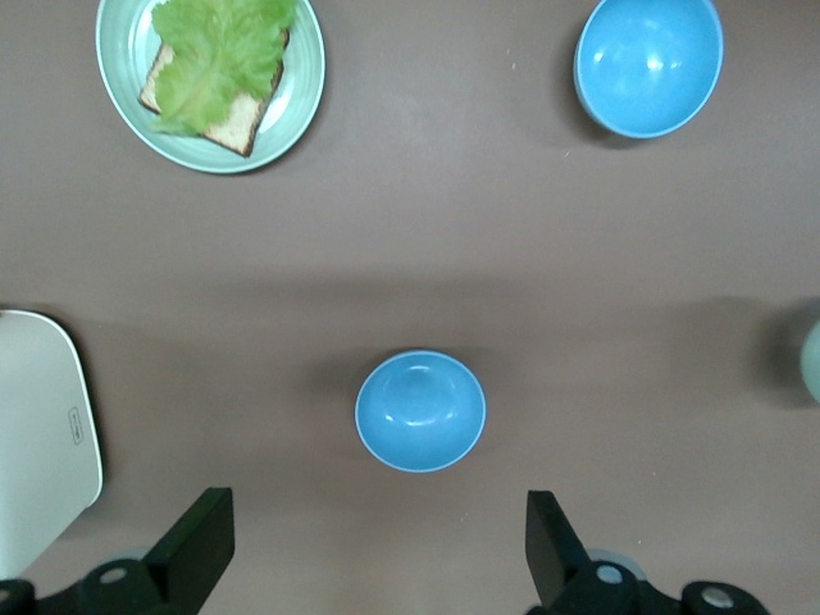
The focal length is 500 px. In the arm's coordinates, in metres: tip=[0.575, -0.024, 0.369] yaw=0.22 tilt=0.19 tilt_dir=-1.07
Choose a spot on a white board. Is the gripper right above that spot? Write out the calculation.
White board: pixel (46, 443)
Where the gripper would land: (384, 276)
Error right in the picture ≈ -0.320 m
Error up in the picture ≈ -0.130 m
Picture right, in the arm's axes = (cos(yaw), sin(yaw)) = (cos(0.22), sin(0.22)) = (0.976, 0.218)
Picture up, in the arm's axes = (-sin(yaw), cos(yaw)) = (-0.218, 0.976)
Move = error right × picture right + error up × picture up = -0.320 × (0.976, 0.218) + (-0.130) × (-0.218, 0.976) = (-0.284, -0.197) m
Goal = tip + move = (0.575, -0.024) + (-0.284, -0.197) = (0.291, -0.221) m
Length of the move = √((-0.284)² + (-0.197)²) = 0.346 m
Lined up (within 0.02 m)? 0.346 ≥ 0.02, so no
